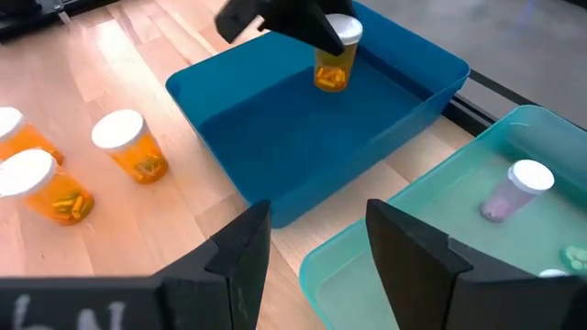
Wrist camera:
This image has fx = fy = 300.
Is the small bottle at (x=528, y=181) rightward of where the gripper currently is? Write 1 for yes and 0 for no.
1
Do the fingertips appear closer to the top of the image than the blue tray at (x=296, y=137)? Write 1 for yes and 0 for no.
0.
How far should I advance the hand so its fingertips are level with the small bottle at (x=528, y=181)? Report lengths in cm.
Still 10.6cm.
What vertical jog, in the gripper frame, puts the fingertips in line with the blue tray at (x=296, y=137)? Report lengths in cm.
The up/down move of the end effector in its own frame that lines it up with the blue tray at (x=296, y=137) is 3.3cm down.
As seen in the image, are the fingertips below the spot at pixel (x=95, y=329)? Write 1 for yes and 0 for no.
0.
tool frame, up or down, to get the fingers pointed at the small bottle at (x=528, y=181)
In the tool frame, pointing straight at the small bottle at (x=528, y=181) requires the gripper to move down.
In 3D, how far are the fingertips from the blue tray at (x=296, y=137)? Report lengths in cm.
The fingertips are 22.9cm from the blue tray at (x=296, y=137).
